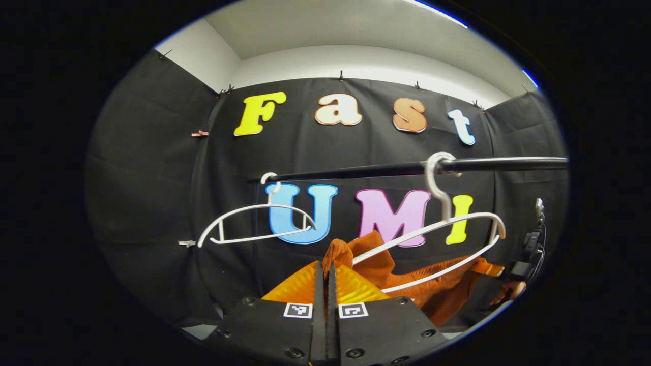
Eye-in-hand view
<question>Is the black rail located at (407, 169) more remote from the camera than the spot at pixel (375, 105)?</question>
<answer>no</answer>
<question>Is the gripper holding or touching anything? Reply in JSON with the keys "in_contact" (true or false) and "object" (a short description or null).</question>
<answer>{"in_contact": true, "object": "orange fabric"}</answer>
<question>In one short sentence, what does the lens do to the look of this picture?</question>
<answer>The wide fisheye lens bends the scene and leaves a dark black border around a rounded view.</answer>
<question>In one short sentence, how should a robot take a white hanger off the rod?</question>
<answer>Grip the hanger near its neck and lift it so the hook clears the rod before pulling it away.</answer>
